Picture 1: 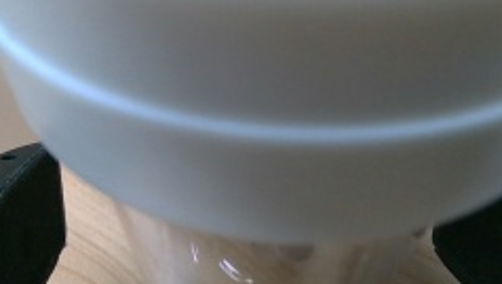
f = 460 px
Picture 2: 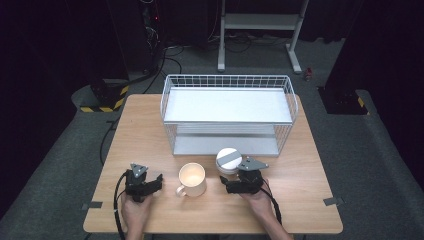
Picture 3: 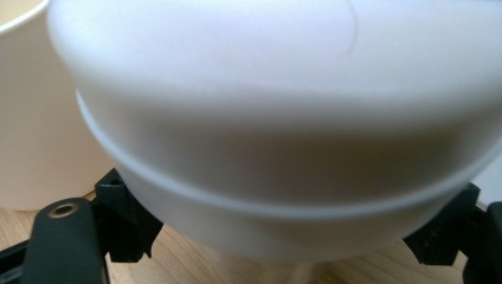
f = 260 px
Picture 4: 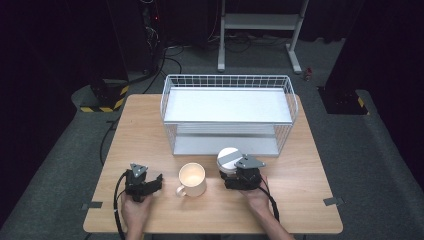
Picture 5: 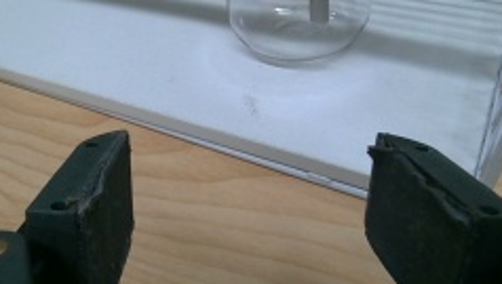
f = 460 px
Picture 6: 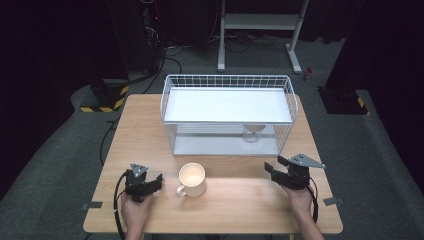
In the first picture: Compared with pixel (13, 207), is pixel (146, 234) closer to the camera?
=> nope
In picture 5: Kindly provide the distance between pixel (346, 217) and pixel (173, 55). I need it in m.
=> 0.126
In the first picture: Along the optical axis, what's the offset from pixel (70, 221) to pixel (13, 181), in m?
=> -0.075
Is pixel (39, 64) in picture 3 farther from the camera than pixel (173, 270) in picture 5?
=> nope
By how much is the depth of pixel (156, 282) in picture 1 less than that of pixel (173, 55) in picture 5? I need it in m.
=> 0.114
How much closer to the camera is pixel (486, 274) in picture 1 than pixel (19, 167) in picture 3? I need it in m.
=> 0.033
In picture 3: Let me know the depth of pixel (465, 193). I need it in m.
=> 0.069
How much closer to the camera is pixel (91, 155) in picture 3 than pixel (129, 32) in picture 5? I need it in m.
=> 0.135
